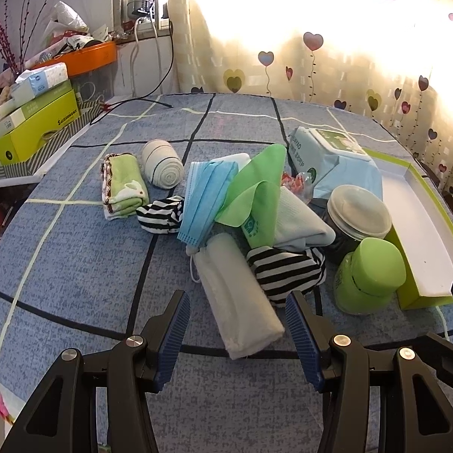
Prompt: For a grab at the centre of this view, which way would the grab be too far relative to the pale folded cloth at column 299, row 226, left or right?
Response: left

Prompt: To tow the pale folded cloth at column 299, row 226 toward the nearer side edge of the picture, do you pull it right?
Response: yes

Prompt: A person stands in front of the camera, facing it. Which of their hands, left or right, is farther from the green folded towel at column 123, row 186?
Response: left

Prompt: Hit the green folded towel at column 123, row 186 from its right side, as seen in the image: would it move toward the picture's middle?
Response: no

